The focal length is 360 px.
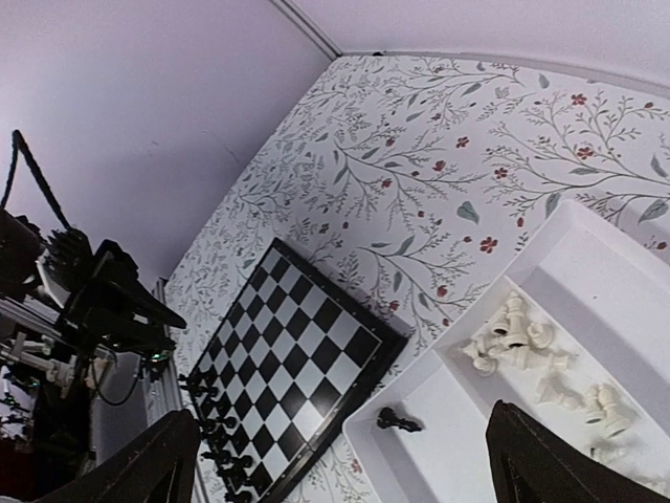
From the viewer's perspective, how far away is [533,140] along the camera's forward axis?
12.48 inches

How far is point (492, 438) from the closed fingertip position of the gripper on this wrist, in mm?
48

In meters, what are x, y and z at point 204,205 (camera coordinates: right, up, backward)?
(-0.328, 0.107, -0.843)

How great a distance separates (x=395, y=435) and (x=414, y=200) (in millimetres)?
248

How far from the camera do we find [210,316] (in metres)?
0.58

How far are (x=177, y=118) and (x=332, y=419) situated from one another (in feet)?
2.32

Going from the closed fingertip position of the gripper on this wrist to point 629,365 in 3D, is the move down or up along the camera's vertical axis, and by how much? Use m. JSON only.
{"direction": "down", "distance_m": 0.027}

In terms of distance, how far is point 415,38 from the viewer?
0.54m

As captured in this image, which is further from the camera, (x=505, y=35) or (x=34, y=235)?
(x=505, y=35)

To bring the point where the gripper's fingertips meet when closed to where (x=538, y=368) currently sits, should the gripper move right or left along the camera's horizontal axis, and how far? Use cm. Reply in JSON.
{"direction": "right", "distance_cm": 14.7}

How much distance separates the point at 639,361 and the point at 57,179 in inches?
38.94

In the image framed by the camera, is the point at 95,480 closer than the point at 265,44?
Yes

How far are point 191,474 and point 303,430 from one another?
0.26m

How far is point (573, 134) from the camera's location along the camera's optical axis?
0.940ft

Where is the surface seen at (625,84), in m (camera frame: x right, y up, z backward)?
(0.300, 0.171, -0.259)

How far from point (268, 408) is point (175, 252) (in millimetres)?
616

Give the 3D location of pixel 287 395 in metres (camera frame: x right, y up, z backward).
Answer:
(-0.054, -0.158, -0.362)

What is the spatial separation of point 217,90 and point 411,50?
0.44 metres

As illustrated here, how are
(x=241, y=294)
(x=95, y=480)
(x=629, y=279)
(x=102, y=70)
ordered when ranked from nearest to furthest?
1. (x=95, y=480)
2. (x=629, y=279)
3. (x=241, y=294)
4. (x=102, y=70)

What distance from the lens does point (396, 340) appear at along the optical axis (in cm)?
31.0

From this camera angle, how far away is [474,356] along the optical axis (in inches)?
10.10

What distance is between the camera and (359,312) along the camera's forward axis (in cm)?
35.1

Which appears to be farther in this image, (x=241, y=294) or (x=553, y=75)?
(x=241, y=294)

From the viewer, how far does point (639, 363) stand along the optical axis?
0.574ft

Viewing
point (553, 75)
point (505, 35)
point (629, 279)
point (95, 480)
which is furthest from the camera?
point (505, 35)

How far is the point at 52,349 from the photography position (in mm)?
1137

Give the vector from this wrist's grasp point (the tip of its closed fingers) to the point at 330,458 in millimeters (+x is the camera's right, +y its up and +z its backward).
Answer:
(-8, -152, -215)
